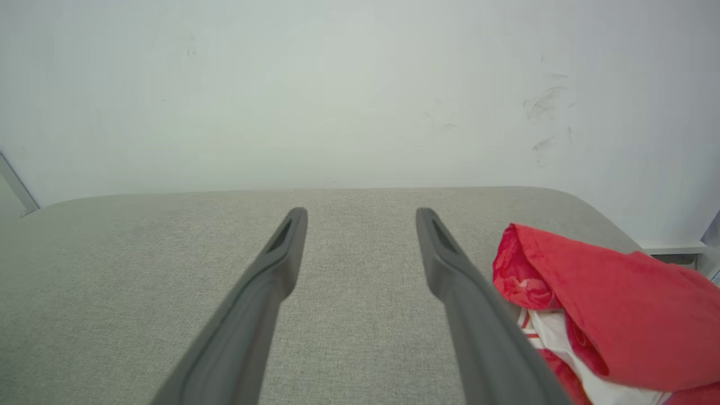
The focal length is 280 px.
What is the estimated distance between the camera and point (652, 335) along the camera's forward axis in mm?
199

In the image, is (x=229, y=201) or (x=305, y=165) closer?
(x=229, y=201)

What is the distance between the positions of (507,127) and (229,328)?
66.1 centimetres

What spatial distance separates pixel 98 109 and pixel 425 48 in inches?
30.98

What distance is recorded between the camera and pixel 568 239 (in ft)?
0.916

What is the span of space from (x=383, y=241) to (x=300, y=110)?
394 millimetres

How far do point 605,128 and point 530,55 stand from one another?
0.238m

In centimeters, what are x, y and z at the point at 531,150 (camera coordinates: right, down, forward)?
(38.9, -11.1, 60.7)

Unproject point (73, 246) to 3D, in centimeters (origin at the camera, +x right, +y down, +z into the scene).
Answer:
(-43.4, 7.2, 39.9)

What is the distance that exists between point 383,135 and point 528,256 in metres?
0.421

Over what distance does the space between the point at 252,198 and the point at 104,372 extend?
0.313 meters

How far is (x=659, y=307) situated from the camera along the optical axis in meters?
0.217

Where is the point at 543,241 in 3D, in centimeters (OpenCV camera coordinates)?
(19.1, 4.3, 28.0)

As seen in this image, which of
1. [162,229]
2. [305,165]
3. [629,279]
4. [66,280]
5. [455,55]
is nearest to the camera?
[629,279]

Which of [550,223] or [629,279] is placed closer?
[629,279]

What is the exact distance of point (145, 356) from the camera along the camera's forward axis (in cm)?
24.1

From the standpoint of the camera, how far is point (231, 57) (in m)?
0.573

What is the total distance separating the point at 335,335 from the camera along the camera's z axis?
0.249 meters

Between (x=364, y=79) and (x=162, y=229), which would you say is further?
(x=364, y=79)

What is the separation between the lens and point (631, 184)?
0.621 meters

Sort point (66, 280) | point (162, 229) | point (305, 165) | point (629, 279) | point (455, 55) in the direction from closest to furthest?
point (629, 279) < point (66, 280) < point (162, 229) < point (455, 55) < point (305, 165)

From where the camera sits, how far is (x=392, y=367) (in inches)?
8.86

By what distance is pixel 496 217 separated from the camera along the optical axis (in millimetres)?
397
